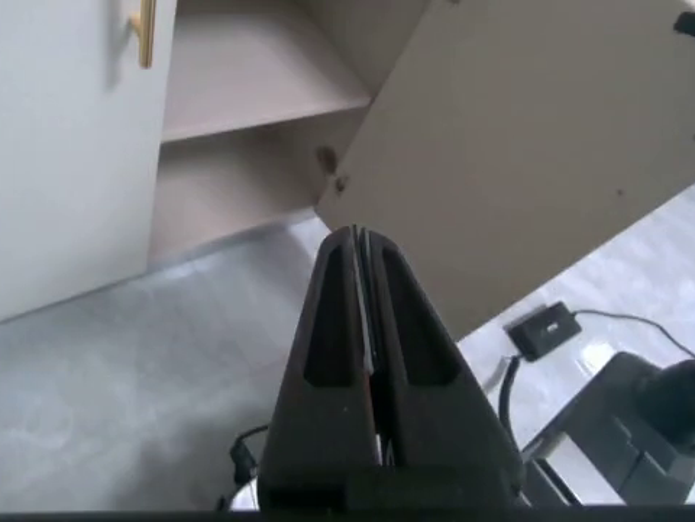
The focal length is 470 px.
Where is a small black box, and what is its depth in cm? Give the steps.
Position in the image: (543, 326)
Edge pixels: (534, 312), (554, 349)
Size in the image = √((554 - 534)² + (349 - 312)²) = 42 px
True size ≈ 10.5 cm
Depth = focal length × true size / size in the image = 470 × 10.5 / 42 = 117.5 cm
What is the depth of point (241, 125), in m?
0.642
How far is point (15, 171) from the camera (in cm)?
45.2
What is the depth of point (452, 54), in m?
0.641
